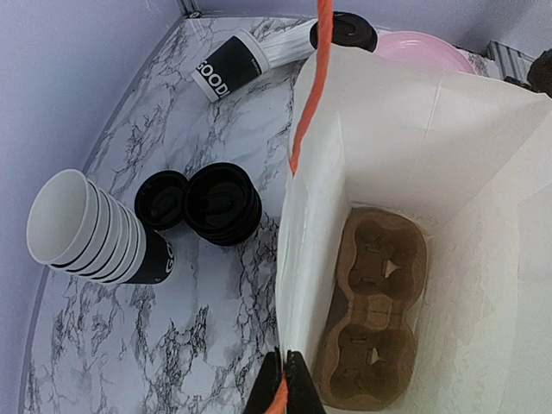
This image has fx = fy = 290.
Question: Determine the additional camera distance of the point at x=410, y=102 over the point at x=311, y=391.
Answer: 10.8 cm

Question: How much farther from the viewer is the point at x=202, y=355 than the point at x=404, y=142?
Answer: 12.5 cm

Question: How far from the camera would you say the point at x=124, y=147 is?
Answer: 45.7 cm

